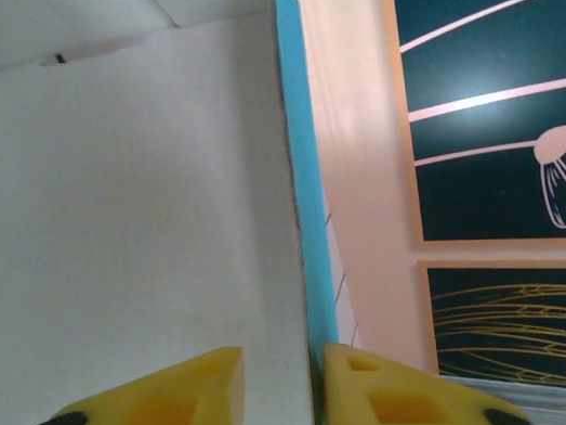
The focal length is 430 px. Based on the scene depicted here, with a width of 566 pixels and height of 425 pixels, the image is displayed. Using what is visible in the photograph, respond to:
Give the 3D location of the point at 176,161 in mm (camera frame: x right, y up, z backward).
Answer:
(-30, 14, -119)

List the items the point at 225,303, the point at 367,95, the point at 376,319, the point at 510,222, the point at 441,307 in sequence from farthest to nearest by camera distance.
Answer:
the point at 376,319 > the point at 441,307 > the point at 510,222 > the point at 367,95 > the point at 225,303

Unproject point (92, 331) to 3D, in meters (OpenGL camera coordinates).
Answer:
(-0.056, -0.035, -0.123)

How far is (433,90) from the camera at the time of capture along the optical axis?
437 mm

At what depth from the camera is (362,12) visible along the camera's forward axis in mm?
416

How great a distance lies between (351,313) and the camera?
0.625 metres

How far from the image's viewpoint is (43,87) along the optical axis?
12.8 cm

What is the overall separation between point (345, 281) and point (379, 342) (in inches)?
5.11

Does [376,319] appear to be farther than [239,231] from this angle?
Yes

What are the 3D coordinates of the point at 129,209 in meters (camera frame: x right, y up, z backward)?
(-0.044, 0.001, -0.122)

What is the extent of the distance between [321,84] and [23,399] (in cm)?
41.1

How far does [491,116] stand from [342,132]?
0.505 feet

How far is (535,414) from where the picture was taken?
1.948 feet

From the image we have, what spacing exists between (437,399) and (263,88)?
0.084m

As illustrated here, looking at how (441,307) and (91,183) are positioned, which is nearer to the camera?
(91,183)

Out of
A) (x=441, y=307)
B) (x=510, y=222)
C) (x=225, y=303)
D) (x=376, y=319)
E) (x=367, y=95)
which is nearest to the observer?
(x=225, y=303)

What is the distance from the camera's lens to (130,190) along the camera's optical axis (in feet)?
0.400

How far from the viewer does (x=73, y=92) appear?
12.7 cm

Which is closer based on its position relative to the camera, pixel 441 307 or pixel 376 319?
pixel 441 307

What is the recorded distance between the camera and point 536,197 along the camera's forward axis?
1.528 feet

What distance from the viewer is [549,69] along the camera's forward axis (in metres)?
0.397

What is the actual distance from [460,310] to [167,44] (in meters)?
0.563
